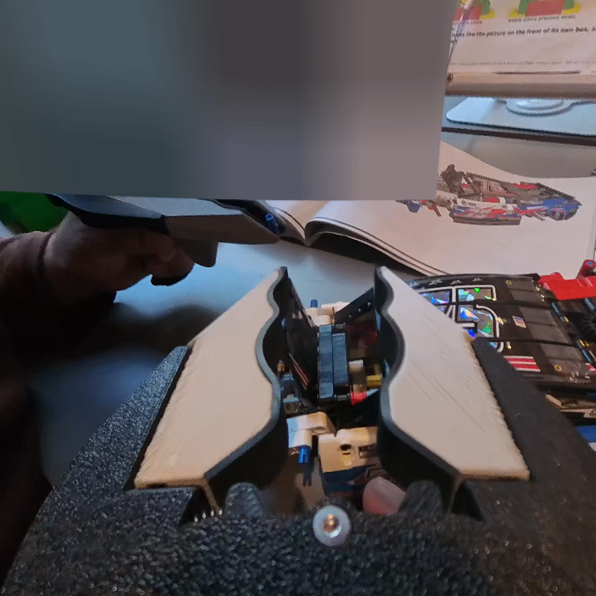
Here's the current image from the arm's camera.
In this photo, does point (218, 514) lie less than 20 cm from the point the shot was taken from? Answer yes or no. yes
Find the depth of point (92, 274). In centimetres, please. 27.8 cm
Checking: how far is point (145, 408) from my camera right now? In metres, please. 0.078 m
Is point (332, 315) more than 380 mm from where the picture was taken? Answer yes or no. no
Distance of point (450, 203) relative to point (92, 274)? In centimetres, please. 32.3 cm
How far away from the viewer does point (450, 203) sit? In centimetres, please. 33.5 cm
